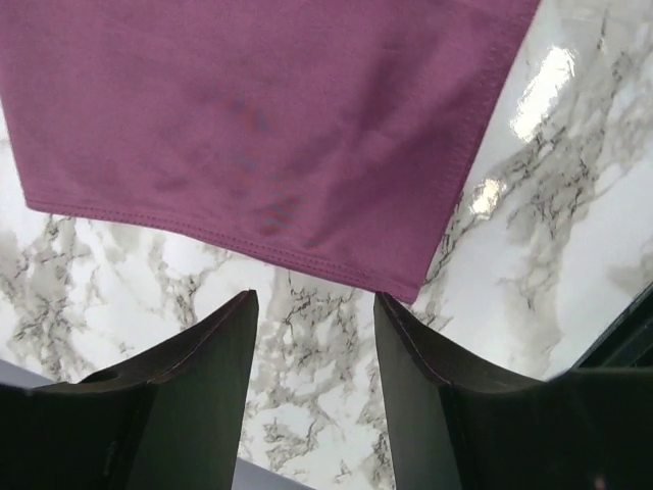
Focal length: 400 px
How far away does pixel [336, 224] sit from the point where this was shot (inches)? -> 8.0in
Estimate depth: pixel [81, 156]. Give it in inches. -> 8.9in
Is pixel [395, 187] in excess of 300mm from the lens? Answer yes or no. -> No
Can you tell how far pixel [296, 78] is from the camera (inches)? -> 6.8in
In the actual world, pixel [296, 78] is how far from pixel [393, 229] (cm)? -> 8.3cm
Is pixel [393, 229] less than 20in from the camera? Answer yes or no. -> Yes
